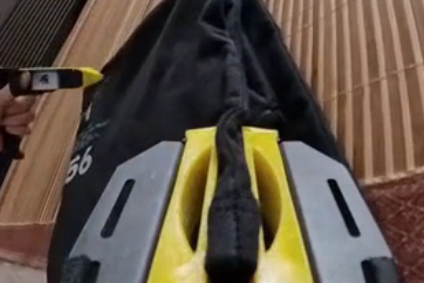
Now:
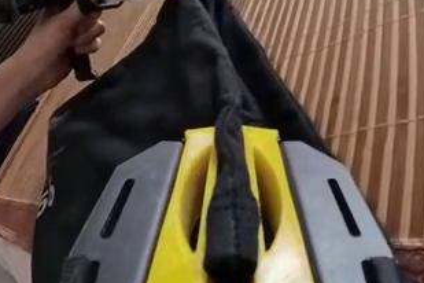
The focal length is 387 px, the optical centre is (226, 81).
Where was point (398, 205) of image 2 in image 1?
[381, 148]
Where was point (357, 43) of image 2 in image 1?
[327, 22]
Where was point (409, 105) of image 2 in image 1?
[379, 65]
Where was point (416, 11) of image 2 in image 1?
out of view
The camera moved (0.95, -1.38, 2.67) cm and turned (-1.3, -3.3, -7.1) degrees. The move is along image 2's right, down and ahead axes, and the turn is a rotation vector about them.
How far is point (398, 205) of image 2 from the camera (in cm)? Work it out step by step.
Match in image 1: (381, 148)
Lens distortion: too large to triangulate
Depth by eye ≈ 15.4 cm
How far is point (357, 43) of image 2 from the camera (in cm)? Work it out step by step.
Match in image 1: (327, 22)
Lens distortion: too large to triangulate
Depth by eye ≈ 24.3 cm
